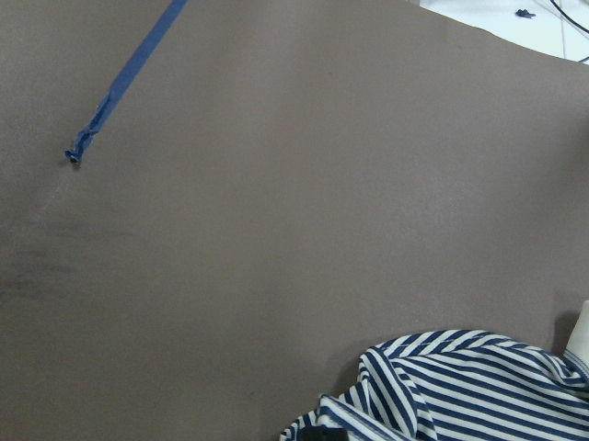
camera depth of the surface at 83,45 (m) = 0.276
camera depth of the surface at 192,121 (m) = 0.265
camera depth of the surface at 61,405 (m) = 0.184
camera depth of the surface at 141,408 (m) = 0.189
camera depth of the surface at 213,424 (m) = 0.192
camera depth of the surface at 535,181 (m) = 0.301
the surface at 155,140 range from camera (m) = 0.254
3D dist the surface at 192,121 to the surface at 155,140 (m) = 0.027
